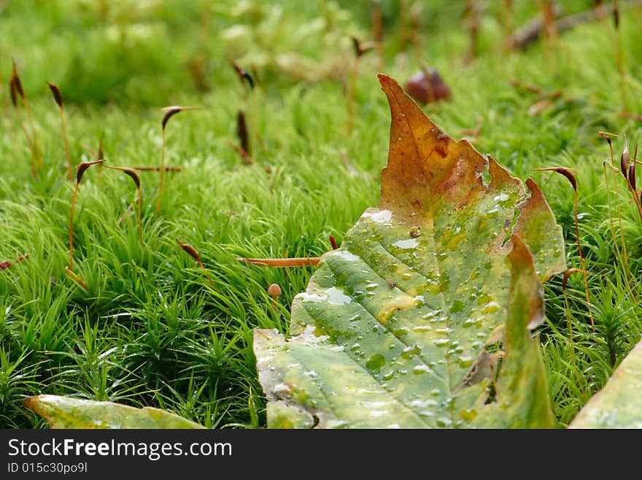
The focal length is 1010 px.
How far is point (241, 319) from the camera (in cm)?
18.8
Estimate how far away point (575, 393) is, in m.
0.166
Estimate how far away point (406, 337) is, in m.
0.159
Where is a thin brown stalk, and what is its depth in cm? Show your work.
Location: (581, 257)
Opposite edges: (561, 166), (594, 330)
Size in pixels = √((594 - 561)² + (330 - 166)²) = 167 px
Real size ≈ 2.8 cm
Distance from the camera = focal length · real size / size in pixels = 1010 · 2.8 / 167 = 16.9 cm
